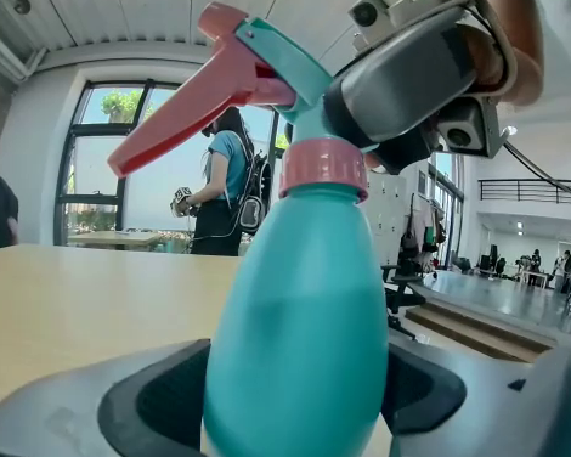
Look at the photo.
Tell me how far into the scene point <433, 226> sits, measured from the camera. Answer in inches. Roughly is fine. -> The depth is 107 inches.
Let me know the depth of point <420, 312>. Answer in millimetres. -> 1803 millimetres from the camera.
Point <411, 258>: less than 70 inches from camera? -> No
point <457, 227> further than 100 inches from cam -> Yes
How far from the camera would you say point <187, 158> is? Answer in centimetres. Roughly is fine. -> Approximately 202 centimetres.
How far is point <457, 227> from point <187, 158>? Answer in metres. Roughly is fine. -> 7.46 metres or so.
